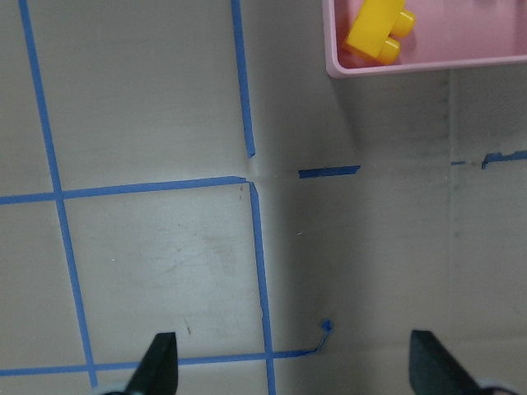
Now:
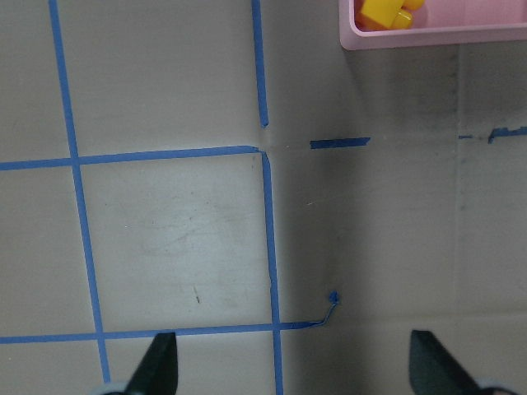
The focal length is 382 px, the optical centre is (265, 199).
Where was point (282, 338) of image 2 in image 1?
[275, 367]
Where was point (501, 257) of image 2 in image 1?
[496, 283]
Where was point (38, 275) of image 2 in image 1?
[26, 309]
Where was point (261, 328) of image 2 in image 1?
[254, 357]
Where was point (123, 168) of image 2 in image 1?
[108, 201]
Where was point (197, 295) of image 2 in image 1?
[187, 326]
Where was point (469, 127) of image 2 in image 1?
[462, 153]
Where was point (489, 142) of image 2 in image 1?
[483, 168]
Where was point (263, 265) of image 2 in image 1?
[253, 295]
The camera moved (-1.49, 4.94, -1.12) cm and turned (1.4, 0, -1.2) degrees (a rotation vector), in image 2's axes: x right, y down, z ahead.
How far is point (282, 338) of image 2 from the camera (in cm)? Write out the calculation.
Same point in image 1: (275, 367)
Lens distortion: small
With the camera's turn undone = (275, 367) rotated by (-1.4, 0, 1.2) degrees = (271, 378)
Shift in y = 378 − 338 = 40 px
Pixels from centre = 378 − 199 = 179 px
Depth = (focal length × move down − pixels from centre × move ahead) / shift = (382 × 4.94 − 179 × (-1.12)) / 40 = (1887.08 − (-200.48)) / 40 = 2087.56 / 40 = 52.2 cm
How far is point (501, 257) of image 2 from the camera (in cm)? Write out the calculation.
Same point in image 1: (496, 283)
Lens distortion: small
With the camera's turn undone = (496, 283) rotated by (-1.4, 0, 1.2) degrees = (495, 298)
Shift in y = 298 − 257 = 41 px
Pixels from centre = 298 − 199 = 99 px
Depth = (focal length × move down − pixels from centre × move ahead) / shift = (382 × 4.94 − 99 × (-1.12)) / 41 = (1887.08 − (-110.88)) / 41 = 1997.96 / 41 = 48.7 cm
